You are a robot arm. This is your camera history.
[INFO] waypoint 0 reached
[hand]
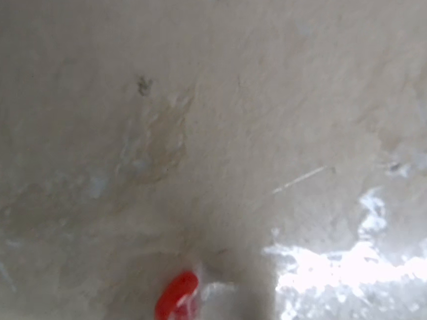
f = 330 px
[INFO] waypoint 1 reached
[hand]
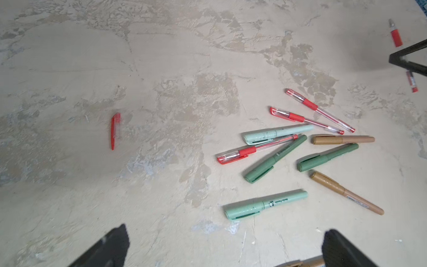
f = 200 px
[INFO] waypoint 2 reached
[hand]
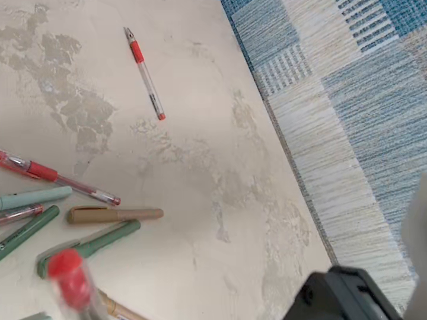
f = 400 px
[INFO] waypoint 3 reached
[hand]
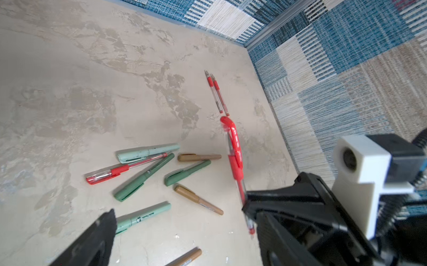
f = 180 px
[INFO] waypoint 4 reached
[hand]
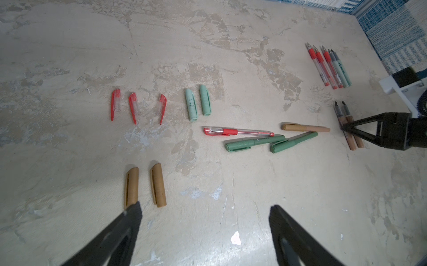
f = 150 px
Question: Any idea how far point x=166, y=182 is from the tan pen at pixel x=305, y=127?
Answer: The real-world distance between point x=166, y=182 and the tan pen at pixel x=305, y=127 is approximately 31.1 cm.

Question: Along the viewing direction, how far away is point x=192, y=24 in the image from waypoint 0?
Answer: The distance from the camera to point x=192, y=24 in the image from waypoint 0 is 7.4 cm.

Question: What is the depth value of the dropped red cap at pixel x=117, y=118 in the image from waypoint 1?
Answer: The depth of the dropped red cap at pixel x=117, y=118 in the image from waypoint 1 is 31.4 cm.

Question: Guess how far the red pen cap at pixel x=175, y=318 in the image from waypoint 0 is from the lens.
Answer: From where the picture was taken, the red pen cap at pixel x=175, y=318 in the image from waypoint 0 is about 9.5 cm away.

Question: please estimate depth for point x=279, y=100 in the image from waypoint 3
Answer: The distance from the camera to point x=279, y=100 in the image from waypoint 3 is 86.6 cm.

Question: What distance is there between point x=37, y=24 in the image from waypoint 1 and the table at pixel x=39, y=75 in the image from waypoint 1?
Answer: Measured in 3D, the distance from point x=37, y=24 in the image from waypoint 1 to the table at pixel x=39, y=75 in the image from waypoint 1 is 9.2 cm.

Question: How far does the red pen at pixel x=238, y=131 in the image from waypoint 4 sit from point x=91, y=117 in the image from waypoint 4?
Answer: The distance from point x=91, y=117 in the image from waypoint 4 to the red pen at pixel x=238, y=131 in the image from waypoint 4 is 24.5 cm.

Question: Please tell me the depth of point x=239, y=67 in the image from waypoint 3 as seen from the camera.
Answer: The range from the camera to point x=239, y=67 in the image from waypoint 3 is 74.1 cm.

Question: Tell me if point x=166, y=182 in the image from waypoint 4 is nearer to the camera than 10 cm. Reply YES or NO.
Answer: NO

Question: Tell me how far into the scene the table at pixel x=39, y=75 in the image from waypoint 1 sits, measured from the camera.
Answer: The distance from the camera to the table at pixel x=39, y=75 in the image from waypoint 1 is 31.8 cm.

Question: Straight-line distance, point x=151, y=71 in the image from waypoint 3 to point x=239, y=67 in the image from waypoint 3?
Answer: Between point x=151, y=71 in the image from waypoint 3 and point x=239, y=67 in the image from waypoint 3, the distance is 43.0 cm.

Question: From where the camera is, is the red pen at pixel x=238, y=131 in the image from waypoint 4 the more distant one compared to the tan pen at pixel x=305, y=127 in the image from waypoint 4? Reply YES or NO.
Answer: NO

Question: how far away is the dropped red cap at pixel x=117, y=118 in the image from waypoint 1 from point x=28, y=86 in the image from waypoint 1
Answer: In the real scene, point x=28, y=86 in the image from waypoint 1 and the dropped red cap at pixel x=117, y=118 in the image from waypoint 1 are separated by 13.2 cm, point to point.

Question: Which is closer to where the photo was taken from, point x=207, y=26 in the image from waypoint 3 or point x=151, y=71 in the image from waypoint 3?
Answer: Between point x=207, y=26 in the image from waypoint 3 and point x=151, y=71 in the image from waypoint 3, the one more in the foreground is point x=151, y=71 in the image from waypoint 3.

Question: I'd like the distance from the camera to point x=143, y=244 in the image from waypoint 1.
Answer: Seen from the camera, point x=143, y=244 in the image from waypoint 1 lies at a depth of 27.1 cm.

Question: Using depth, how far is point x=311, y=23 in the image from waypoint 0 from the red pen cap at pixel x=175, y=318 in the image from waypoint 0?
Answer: Taking depth into account, point x=311, y=23 in the image from waypoint 0 and the red pen cap at pixel x=175, y=318 in the image from waypoint 0 are 8.1 cm apart.

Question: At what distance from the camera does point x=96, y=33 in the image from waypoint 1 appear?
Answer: The range from the camera to point x=96, y=33 in the image from waypoint 1 is 35.7 cm.

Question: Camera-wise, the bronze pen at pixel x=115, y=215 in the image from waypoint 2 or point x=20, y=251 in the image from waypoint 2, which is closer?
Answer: Out of the bronze pen at pixel x=115, y=215 in the image from waypoint 2 and point x=20, y=251 in the image from waypoint 2, closest to the camera is point x=20, y=251 in the image from waypoint 2.

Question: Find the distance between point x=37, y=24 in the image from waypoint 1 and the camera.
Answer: The distance from the camera to point x=37, y=24 in the image from waypoint 1 comes out to 34.4 cm.

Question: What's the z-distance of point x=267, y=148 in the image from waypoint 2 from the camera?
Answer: The distance from the camera to point x=267, y=148 in the image from waypoint 2 is 79.9 cm.

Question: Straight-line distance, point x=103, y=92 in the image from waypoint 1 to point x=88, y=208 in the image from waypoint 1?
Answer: Straight-line distance, point x=103, y=92 in the image from waypoint 1 to point x=88, y=208 in the image from waypoint 1: 15.7 cm.

